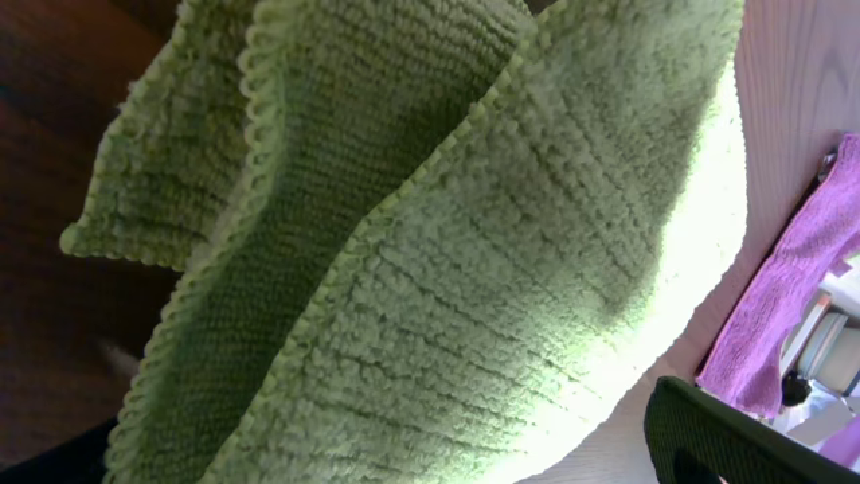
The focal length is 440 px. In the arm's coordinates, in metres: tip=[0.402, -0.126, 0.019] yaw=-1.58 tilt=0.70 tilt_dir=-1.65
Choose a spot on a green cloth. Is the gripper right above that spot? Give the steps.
Green cloth: pixel (452, 241)
Where the gripper would land: (428, 397)
Gap right in the picture: about 0.002 m
Gap up in the picture: about 0.039 m
Picture right, in the arm's axes = (cos(yaw), sin(yaw)) = (cos(-1.58), sin(-1.58)) = (-0.009, -1.000)
Picture up, in the arm's axes = (-sin(yaw), cos(yaw)) = (1.000, -0.009)
Move = gap right * picture right + gap up * picture up = 0.002 * (-0.009, -1.000) + 0.039 * (1.000, -0.009) = (0.039, -0.002) m
Target = tip + move = (0.402, -0.126) + (0.039, -0.002) = (0.441, -0.128) m
Distance to move = sqrt(0.039^2 + (-0.002)^2) = 0.039 m
Lined up (within 0.02 m)? 0.039 >= 0.02, so no
